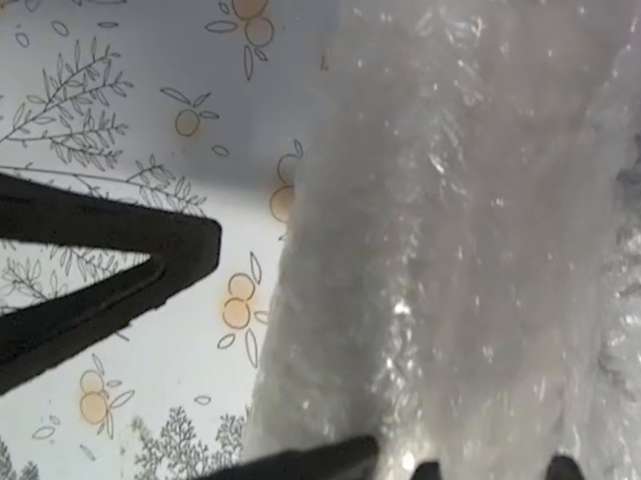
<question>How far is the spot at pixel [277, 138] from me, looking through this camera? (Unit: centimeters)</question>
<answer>about 21.2 cm</answer>
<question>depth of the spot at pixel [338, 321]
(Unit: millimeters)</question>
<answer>about 135 mm</answer>
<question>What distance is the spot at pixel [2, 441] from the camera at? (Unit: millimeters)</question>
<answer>about 272 mm</answer>
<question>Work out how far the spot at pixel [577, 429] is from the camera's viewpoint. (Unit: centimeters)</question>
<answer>about 18.1 cm</answer>
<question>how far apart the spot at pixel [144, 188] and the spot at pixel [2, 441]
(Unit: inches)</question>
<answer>about 3.9 in</answer>
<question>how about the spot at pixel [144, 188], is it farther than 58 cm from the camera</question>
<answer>nope</answer>
